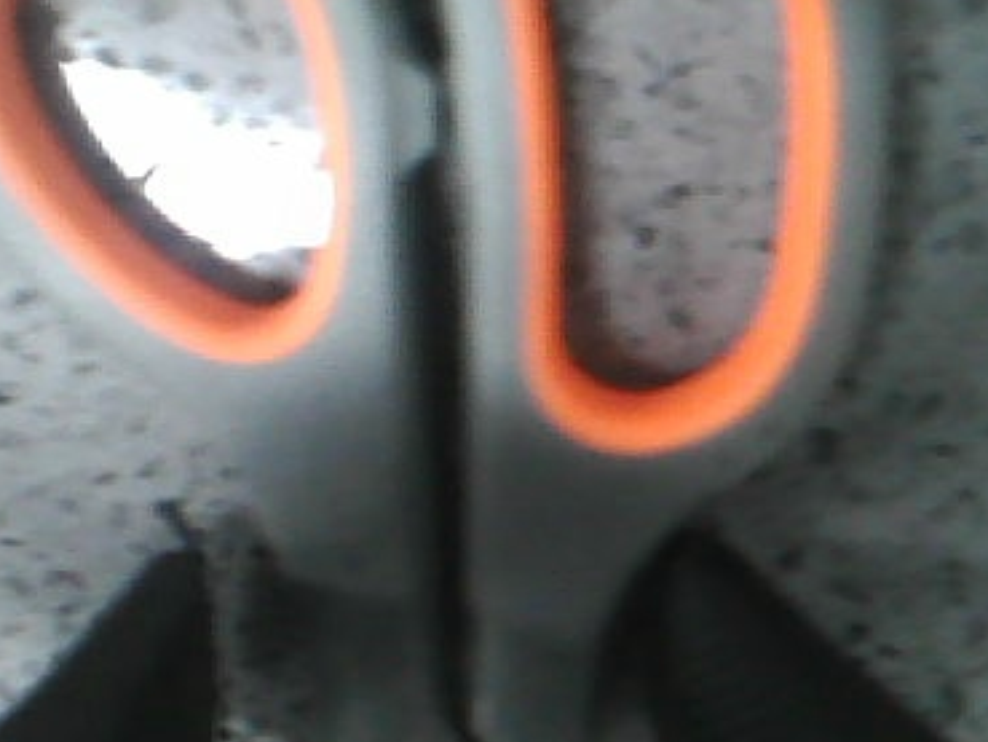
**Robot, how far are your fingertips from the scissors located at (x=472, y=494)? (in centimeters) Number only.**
1.4

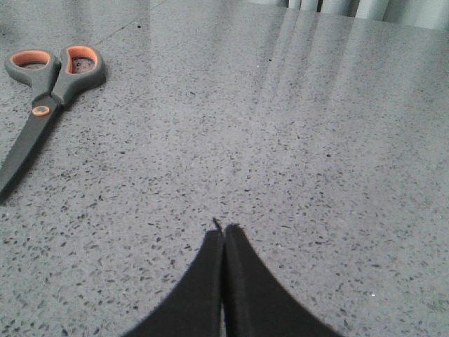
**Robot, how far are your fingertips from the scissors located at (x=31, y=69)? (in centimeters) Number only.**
24.9

